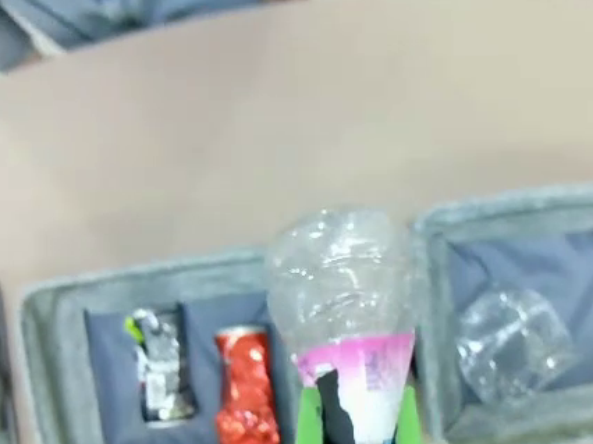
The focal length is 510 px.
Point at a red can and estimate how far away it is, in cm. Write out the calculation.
Pixel: (244, 421)
Edges: (223, 397), (272, 391)
Apparent span = √((272 − 223)² + (397 − 391)²) = 49 px
True span ≈ 4.6 cm
Distance from the camera = focal length × true span ÷ apparent span = 510 × 4.6 ÷ 49 = 47.9 cm
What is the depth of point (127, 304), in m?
0.497
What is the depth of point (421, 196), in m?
0.489
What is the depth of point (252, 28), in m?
0.497
